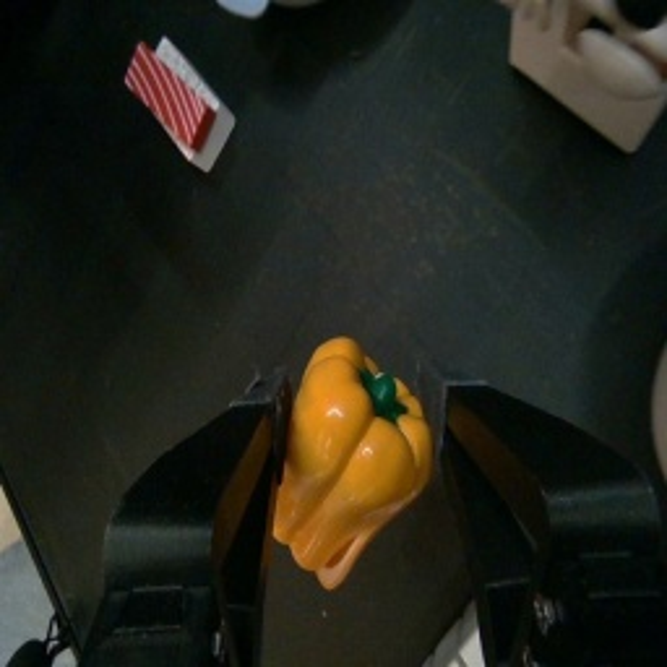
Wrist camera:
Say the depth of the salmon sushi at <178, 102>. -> About 27.2 cm
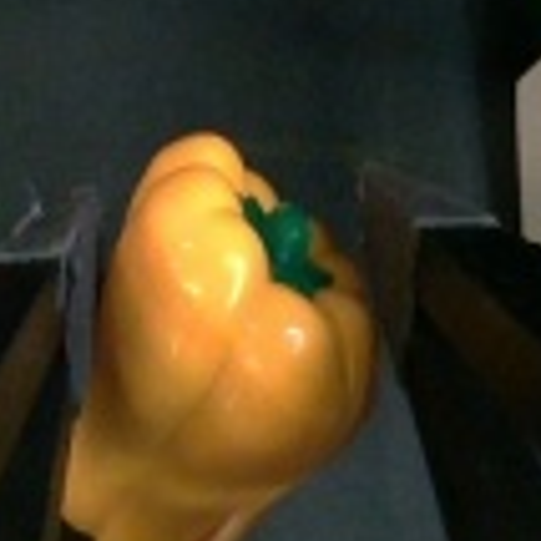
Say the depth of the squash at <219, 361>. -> About 11.6 cm
